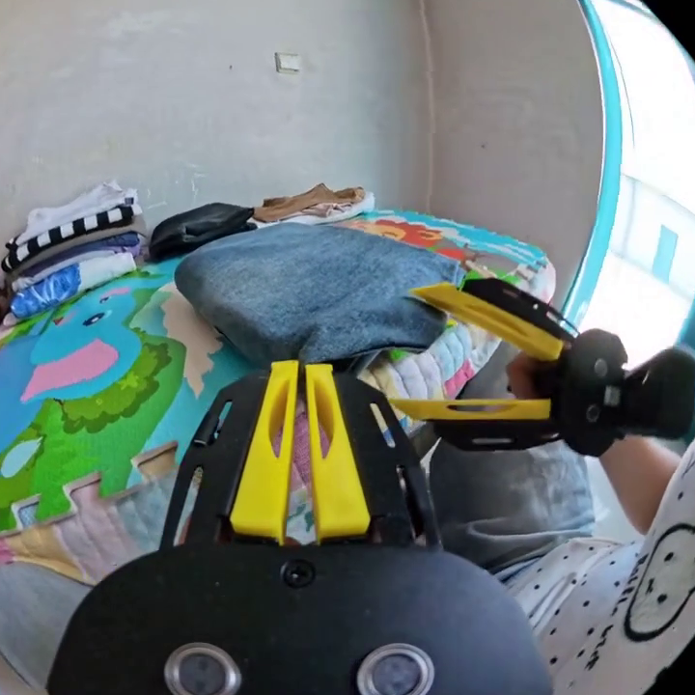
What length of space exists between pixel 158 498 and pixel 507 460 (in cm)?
48.5

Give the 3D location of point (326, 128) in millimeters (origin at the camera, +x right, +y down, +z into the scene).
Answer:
(-62, -1119, 1137)

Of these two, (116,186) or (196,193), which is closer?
(116,186)

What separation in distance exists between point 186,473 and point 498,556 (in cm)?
44.7

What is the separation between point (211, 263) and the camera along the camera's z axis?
0.356 m

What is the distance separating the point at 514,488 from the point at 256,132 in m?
1.456

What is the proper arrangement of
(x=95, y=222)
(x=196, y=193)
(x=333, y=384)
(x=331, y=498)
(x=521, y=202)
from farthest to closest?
(x=521, y=202) → (x=196, y=193) → (x=95, y=222) → (x=333, y=384) → (x=331, y=498)

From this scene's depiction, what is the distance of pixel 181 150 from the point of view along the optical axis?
0.783 metres

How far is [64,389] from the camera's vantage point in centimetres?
23.1

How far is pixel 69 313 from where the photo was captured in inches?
16.64

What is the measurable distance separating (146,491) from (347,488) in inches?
9.35

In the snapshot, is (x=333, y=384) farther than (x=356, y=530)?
Yes

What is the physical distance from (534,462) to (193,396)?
0.494 m

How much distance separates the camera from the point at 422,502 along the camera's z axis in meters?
0.066

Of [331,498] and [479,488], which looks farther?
[479,488]

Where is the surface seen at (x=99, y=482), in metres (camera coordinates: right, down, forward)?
(-0.227, 0.127, 0.163)

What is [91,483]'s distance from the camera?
0.160 m

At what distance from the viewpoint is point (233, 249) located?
0.384 meters

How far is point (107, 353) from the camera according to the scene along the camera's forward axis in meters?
0.301

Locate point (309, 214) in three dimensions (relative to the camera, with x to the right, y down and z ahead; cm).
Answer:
(-12.3, -47.0, 89.1)

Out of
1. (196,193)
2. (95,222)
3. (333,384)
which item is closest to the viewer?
(333,384)

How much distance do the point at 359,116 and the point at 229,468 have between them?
5.733 feet

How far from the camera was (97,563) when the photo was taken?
0.132m
